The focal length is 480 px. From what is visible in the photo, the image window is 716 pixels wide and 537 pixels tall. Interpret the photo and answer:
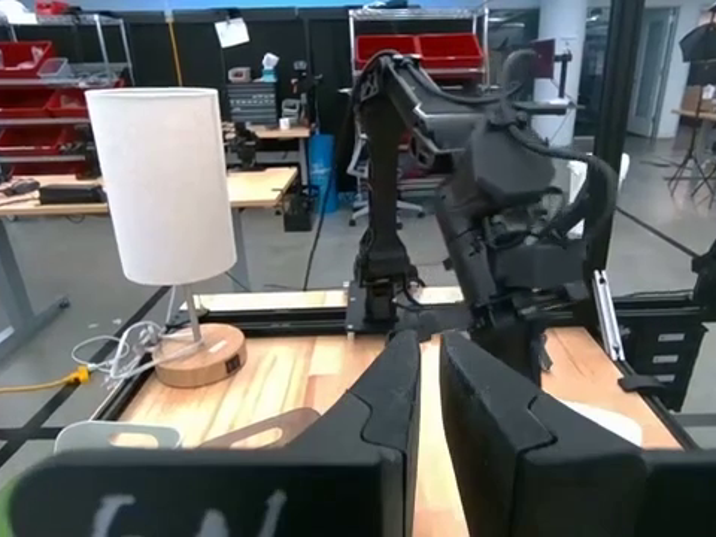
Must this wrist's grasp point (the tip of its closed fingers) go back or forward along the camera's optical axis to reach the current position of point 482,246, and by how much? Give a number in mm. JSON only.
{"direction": "forward", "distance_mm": 292}

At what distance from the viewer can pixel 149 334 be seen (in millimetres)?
788

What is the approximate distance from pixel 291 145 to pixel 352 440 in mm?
4047

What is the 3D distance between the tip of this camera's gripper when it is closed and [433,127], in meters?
0.364

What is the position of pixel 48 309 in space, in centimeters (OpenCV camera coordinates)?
(-175.6, 23.4, 283.7)

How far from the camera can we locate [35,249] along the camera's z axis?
396.4 centimetres

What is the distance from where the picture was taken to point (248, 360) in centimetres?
77.8

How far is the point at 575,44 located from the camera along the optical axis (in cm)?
436.2

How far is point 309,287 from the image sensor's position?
119.26 inches

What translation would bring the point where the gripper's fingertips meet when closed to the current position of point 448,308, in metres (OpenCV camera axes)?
(0.148, 0.052, 0.761)

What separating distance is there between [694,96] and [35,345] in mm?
5670

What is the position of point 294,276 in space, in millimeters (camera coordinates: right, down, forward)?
(-403, 54, 3152)

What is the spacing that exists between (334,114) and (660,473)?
4.548 meters

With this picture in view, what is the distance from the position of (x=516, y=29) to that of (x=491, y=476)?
510.6 centimetres

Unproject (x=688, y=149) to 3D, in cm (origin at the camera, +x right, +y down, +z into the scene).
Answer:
(319.7, -114.9, 445.5)

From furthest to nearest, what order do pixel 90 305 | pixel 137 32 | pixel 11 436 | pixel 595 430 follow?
pixel 137 32 > pixel 90 305 > pixel 11 436 > pixel 595 430

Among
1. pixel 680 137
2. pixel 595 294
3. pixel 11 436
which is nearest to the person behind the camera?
pixel 595 294

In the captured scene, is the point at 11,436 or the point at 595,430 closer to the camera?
the point at 595,430

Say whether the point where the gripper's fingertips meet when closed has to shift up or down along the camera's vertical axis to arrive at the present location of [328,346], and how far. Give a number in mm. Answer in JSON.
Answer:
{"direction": "down", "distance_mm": 110}

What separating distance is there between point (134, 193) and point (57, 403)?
6.182 ft

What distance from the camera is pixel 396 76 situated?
21.68 inches

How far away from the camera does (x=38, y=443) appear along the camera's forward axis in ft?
6.060

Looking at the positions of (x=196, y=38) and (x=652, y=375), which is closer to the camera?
(x=652, y=375)

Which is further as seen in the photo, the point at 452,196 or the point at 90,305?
the point at 90,305

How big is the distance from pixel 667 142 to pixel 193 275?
18.402 feet

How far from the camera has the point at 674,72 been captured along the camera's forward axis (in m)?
4.703

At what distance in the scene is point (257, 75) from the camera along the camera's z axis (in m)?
4.165
